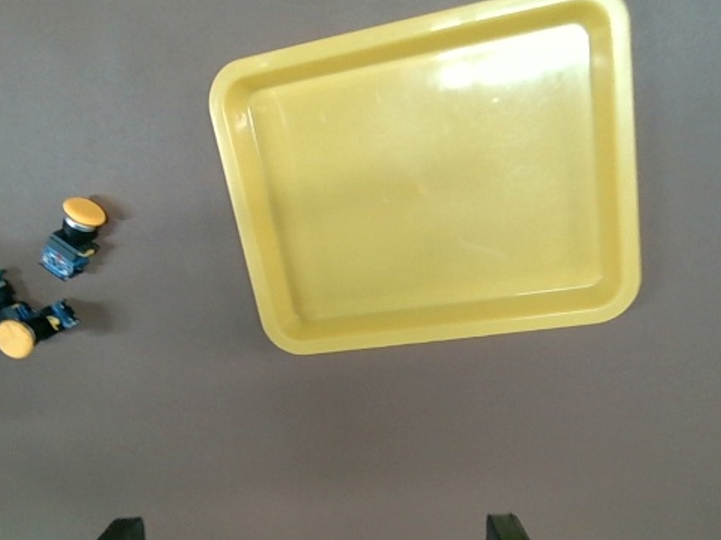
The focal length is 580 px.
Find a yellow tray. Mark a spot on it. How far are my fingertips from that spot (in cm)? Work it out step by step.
Where the fingertips would meet: pixel (316, 525), depth ≈ 16.4 cm
Yellow tray: pixel (278, 299), depth ≈ 54.9 cm
Ahead = object depth - fingertip depth = 54.9 - 16.4 = 38.5 cm
Right of the fingertips ≈ -6.1 cm
Down from the fingertips ≈ -7.4 cm
Total distance = √(ahead² + right² + down²) = √(38.5² + (-6.1)² + (-7.4)²) = 39.7 cm
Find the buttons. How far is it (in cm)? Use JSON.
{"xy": [17, 338], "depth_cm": 55.1}
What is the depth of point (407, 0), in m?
0.46
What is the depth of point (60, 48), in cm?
52.5
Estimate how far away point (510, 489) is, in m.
0.58
